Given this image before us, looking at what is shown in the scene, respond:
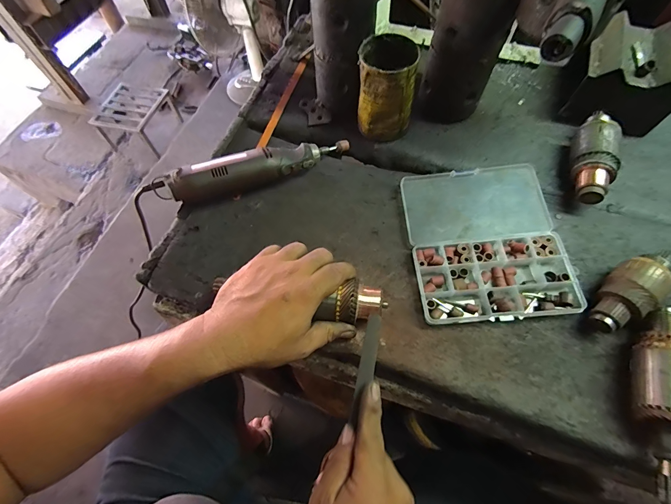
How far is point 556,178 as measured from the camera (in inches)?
17.77

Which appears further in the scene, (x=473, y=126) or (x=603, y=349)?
(x=473, y=126)

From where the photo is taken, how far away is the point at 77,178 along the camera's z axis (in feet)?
6.230

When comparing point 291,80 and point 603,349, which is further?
point 291,80

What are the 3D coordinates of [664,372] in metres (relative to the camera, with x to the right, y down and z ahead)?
(0.300, 0.110, 0.305)

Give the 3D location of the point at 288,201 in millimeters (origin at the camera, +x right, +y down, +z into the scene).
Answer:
(-65, -69, 457)

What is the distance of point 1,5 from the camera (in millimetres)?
1590

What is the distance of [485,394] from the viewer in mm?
342

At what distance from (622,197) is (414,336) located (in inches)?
13.27

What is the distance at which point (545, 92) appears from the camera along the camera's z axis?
524 mm

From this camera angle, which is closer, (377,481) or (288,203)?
(377,481)

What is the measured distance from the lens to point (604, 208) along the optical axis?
42.8 cm

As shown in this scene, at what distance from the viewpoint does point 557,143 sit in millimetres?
479

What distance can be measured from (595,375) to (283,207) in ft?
1.325

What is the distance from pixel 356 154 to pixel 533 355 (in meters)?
0.351

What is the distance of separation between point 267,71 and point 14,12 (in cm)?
196.4

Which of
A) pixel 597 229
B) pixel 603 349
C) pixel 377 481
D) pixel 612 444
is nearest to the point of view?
pixel 377 481

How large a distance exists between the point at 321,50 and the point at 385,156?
0.165 metres

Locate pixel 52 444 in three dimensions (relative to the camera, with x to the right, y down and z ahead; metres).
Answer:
(-0.238, 0.162, 0.281)

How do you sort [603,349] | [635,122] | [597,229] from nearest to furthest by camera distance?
[603,349]
[597,229]
[635,122]

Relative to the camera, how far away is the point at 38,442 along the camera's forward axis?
0.277 meters

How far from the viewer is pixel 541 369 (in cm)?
35.2

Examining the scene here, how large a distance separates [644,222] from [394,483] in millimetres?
436
